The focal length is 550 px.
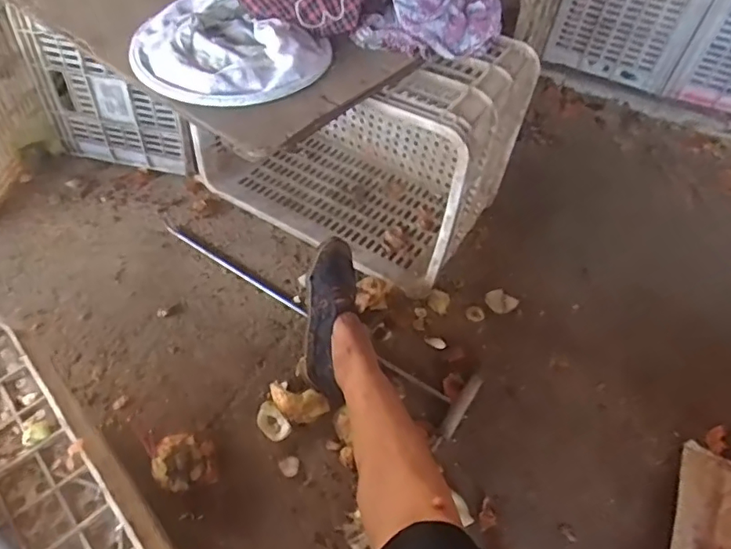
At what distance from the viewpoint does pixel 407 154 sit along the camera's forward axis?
1.092m

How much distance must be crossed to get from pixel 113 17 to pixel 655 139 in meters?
1.079

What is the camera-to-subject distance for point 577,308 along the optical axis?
3.183ft

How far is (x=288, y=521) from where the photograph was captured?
720 mm

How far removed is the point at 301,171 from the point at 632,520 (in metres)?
0.794

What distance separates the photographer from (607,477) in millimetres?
770

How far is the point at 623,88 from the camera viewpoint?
4.298 feet

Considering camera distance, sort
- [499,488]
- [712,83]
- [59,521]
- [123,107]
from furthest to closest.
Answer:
[712,83] → [123,107] → [499,488] → [59,521]

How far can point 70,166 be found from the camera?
1042mm

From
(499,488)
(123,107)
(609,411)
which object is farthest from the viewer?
(123,107)

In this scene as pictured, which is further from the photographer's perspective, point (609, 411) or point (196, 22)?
point (609, 411)

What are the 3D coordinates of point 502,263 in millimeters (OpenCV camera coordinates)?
(247, -21, 1032)

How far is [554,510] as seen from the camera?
0.733 metres

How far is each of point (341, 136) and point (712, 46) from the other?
78.2cm

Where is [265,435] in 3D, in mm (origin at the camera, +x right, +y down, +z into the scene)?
(-140, 226, 766)

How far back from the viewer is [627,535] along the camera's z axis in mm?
731

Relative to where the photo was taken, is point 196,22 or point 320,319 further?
point 320,319

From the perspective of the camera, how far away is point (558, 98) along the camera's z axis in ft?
4.431

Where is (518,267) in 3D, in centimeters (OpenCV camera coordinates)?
(27.4, -1.4, 102.8)

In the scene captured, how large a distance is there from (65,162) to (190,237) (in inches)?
11.84

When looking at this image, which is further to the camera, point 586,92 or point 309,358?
point 586,92

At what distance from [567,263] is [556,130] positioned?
0.489m

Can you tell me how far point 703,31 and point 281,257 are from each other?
3.214ft
